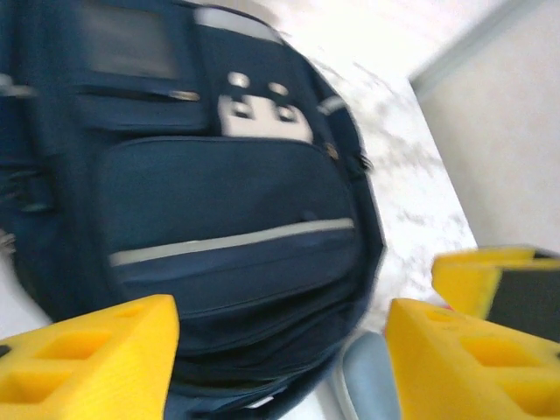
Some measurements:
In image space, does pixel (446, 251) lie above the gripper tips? Yes.
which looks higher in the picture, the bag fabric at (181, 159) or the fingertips The bag fabric at (181, 159).
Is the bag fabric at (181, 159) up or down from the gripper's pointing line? Down.
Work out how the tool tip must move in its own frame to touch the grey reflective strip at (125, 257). 11.7 cm to the left, 8.4 cm down, 13.2 cm forward.
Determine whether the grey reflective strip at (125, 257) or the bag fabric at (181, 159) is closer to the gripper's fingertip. The grey reflective strip.
